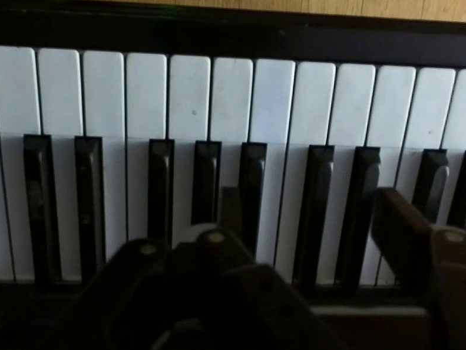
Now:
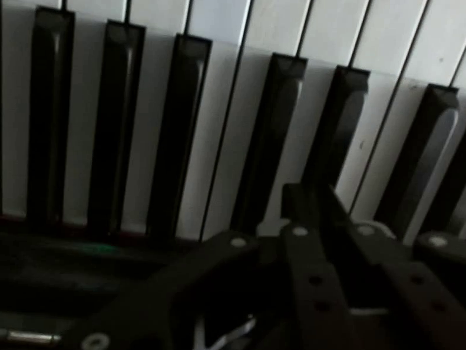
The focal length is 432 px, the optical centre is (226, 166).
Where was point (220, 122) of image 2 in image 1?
[278, 196]
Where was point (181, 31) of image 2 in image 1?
[245, 140]
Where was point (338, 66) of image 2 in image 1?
[356, 147]
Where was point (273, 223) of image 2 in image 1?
[326, 264]
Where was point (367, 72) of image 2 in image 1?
[378, 148]
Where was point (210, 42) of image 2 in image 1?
[265, 144]
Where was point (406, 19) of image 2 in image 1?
[399, 110]
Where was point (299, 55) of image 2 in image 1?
[328, 144]
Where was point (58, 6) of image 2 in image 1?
[163, 137]
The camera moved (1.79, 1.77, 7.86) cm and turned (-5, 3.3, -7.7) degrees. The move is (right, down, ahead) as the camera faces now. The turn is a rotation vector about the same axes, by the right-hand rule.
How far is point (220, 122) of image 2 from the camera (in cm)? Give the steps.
Same point in image 1: (278, 196)
Lens distortion: small
Corrected for the turn = (278, 196) rotated by (5, -3.3, 7.7) degrees = (251, 163)
Parallax in y = 163 - 122 = 41 px
Pixels from centre = 163 - 166 = -3 px
Depth = (focal length * move down - pixels from centre * move ahead) / parallax = (432 * 1.77 - (-3) * 7.86) / 41 = (764.64 - (-23.58)) / 41 = 788.22 / 41 = 19.2 cm
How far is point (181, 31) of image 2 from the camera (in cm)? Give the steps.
Same point in image 1: (245, 140)
Lens distortion: small
Corrected for the turn = (245, 140) rotated by (5, -3.3, 7.7) degrees = (226, 103)
Parallax in y = 103 - 31 = 72 px
Pixels from centre = 103 - 166 = -63 px
Depth = (focal length * move down - pixels from centre * move ahead) / parallax = (432 * 1.77 - (-63) * 7.86) / 72 = (764.64 - (-495.18)) / 72 = 1259.82 / 72 = 17.5 cm
